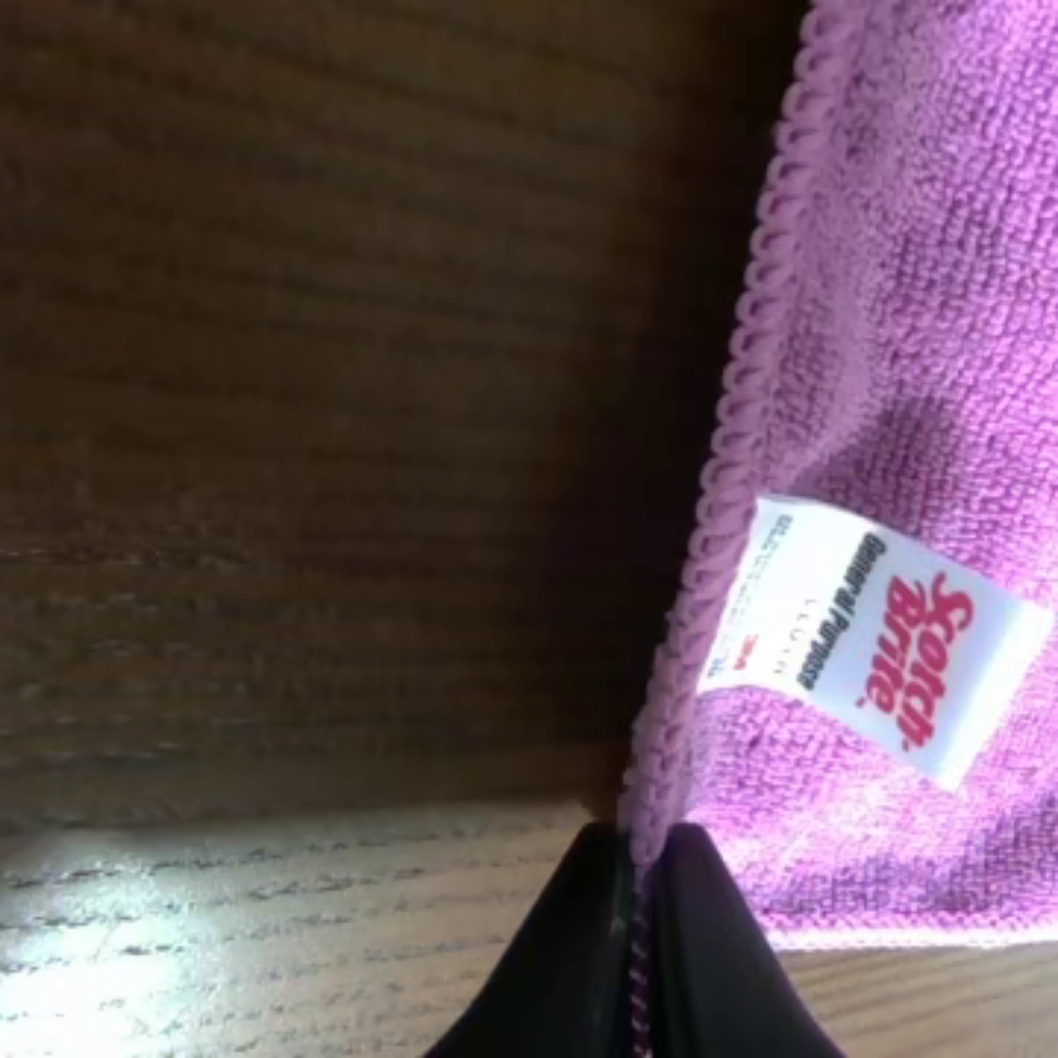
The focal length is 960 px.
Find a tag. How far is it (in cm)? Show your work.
Location: (868, 627)
Edges: (843, 720), (914, 543)
Size in the image = √((914 − 843)² + (720 − 543)²) = 191 px
Real size ≈ 2.1 cm
Distance from the camera = focal length × real size / size in the image = 960 × 2.1 / 191 = 10.6 cm
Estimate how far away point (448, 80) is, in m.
0.073
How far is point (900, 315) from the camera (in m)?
0.099
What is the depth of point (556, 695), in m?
0.098
